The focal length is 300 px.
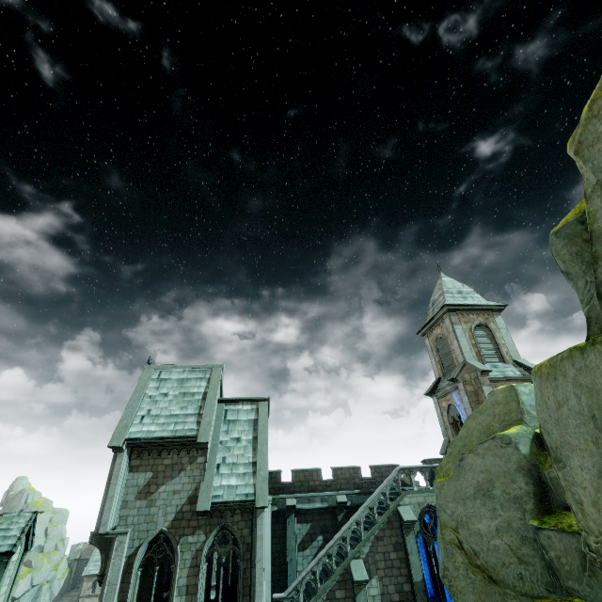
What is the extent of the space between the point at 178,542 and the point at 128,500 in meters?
3.47

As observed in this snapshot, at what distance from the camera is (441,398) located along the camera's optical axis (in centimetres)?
2562

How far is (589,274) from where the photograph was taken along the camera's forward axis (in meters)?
4.19

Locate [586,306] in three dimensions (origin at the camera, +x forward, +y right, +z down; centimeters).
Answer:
(438, 415, 8)

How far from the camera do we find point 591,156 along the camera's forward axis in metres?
2.96

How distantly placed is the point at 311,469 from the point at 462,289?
2103cm

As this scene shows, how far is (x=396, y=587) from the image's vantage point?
52.0ft

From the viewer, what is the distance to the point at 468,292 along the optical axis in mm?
28375

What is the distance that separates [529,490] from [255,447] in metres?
15.0

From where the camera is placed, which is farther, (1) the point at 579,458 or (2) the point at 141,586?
(2) the point at 141,586

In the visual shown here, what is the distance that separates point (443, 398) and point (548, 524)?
20232mm

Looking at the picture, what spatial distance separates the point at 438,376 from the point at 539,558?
2195cm

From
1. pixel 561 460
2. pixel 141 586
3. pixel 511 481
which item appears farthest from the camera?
pixel 141 586

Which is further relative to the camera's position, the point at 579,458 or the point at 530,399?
the point at 530,399

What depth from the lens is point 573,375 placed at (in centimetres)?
356

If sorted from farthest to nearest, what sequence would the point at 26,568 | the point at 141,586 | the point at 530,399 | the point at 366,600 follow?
1. the point at 26,568
2. the point at 141,586
3. the point at 366,600
4. the point at 530,399

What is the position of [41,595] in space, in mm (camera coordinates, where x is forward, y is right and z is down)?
(53250, -45845, 52168)

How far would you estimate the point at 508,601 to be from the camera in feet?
22.3

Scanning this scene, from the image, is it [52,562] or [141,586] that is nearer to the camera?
[141,586]

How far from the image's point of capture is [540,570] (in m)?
6.68

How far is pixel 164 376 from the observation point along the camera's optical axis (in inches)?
840

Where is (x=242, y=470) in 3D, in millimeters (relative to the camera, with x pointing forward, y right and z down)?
(17656, -3448, 9959)

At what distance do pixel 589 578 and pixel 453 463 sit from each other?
14.4 feet
